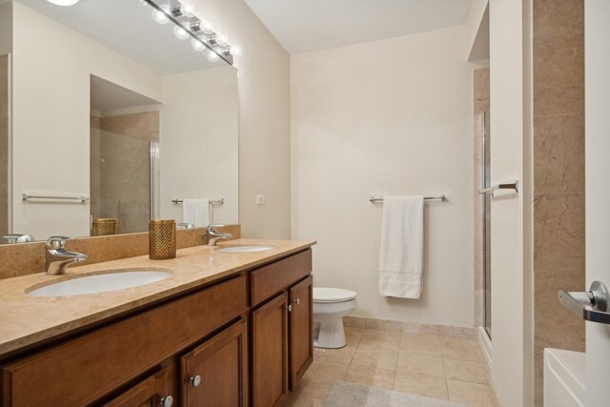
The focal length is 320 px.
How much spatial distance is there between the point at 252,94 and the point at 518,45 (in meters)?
1.64

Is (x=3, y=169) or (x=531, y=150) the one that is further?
(x=531, y=150)

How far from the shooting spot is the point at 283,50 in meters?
2.88

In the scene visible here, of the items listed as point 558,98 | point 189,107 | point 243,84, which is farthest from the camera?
point 243,84

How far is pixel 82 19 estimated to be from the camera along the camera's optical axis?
1213mm

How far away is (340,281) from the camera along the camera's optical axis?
2.85 meters

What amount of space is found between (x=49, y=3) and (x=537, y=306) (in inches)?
79.9

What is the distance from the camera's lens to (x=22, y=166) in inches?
39.9

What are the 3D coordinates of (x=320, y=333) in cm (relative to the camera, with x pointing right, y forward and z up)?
(12, 241, -96)

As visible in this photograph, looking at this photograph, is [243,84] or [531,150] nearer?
[531,150]

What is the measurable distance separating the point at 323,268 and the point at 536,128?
2017mm

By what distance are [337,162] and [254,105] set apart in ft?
2.91

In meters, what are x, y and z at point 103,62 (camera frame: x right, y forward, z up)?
(-0.80, 1.29, 0.56)

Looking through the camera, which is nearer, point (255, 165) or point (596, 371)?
point (596, 371)

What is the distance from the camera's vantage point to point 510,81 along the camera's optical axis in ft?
4.56

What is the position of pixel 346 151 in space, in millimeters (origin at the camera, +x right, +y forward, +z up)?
(361, 2830, 457)

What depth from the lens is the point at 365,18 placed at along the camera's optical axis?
8.00ft

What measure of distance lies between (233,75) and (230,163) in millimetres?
579

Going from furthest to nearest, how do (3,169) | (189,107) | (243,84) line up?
(243,84) → (189,107) → (3,169)

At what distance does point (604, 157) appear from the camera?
56 centimetres

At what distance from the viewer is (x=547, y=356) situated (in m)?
1.04

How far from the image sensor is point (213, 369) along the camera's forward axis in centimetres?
102

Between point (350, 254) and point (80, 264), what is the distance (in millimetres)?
2054
